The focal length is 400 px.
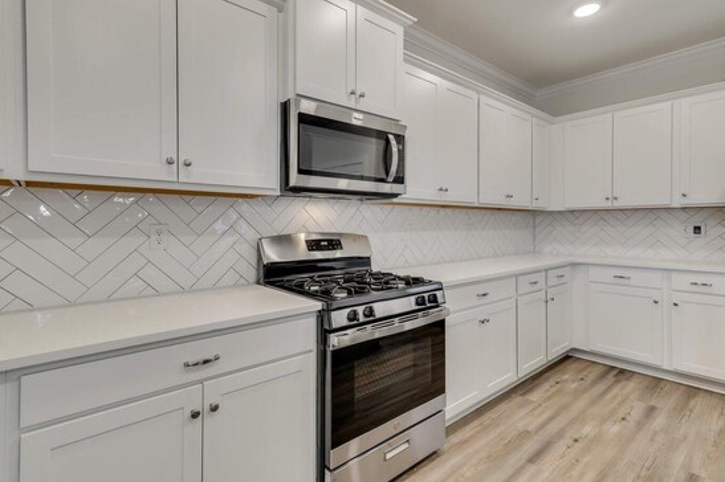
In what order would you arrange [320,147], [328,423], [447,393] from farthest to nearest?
[447,393]
[320,147]
[328,423]

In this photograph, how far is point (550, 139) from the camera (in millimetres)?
3979

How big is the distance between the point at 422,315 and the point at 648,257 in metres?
2.84

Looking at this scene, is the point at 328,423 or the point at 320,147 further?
the point at 320,147

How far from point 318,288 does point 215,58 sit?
1101mm

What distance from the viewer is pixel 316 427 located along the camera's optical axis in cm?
169

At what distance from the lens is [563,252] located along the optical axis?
423 centimetres

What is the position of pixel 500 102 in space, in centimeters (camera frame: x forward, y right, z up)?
(334, 115, 116)

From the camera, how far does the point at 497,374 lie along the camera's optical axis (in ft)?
8.90

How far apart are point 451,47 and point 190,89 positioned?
252 centimetres

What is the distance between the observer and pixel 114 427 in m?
1.18

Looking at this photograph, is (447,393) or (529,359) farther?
(529,359)

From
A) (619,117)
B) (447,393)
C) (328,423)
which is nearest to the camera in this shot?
(328,423)

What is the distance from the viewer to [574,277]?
362 cm

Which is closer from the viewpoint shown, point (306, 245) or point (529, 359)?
point (306, 245)

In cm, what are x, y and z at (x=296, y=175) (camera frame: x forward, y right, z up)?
(185, -31, 31)

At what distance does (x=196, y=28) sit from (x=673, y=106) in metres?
3.61

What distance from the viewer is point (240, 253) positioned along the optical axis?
2086 millimetres

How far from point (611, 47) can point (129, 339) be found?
4.04 meters

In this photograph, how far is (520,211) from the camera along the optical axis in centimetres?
409

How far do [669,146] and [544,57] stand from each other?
128cm

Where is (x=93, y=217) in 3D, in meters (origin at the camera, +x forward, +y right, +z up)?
(1.66, -1.13, 0.10)

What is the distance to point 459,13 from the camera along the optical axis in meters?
2.85
